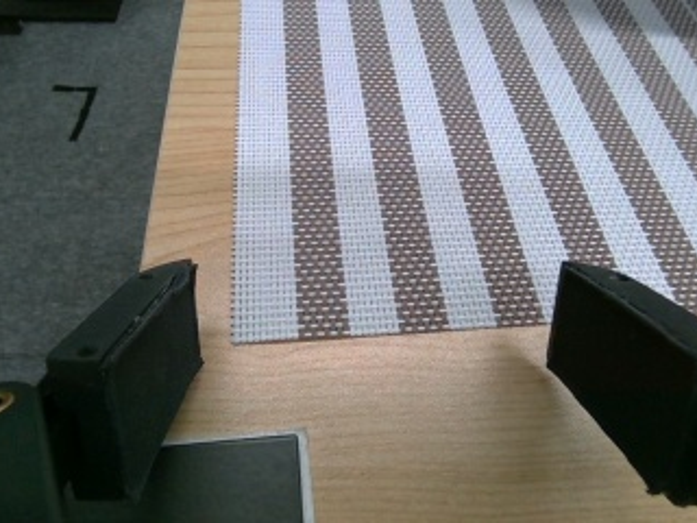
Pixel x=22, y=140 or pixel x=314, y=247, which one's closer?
Pixel x=314, y=247
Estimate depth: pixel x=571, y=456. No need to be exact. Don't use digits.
Ten centimetres
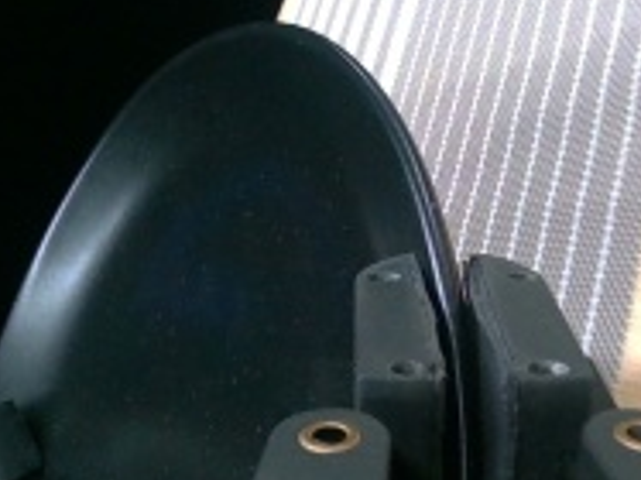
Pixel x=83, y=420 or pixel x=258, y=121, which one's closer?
Pixel x=258, y=121
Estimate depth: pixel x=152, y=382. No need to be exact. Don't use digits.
Twenty centimetres
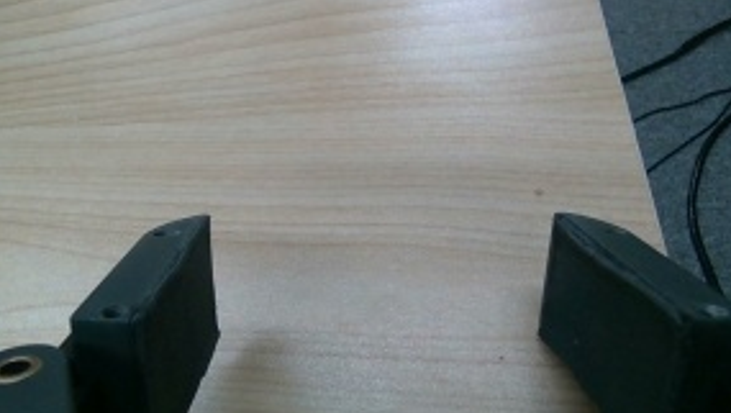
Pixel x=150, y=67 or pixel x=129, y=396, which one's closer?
Pixel x=129, y=396
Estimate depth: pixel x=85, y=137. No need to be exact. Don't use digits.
Fifteen centimetres
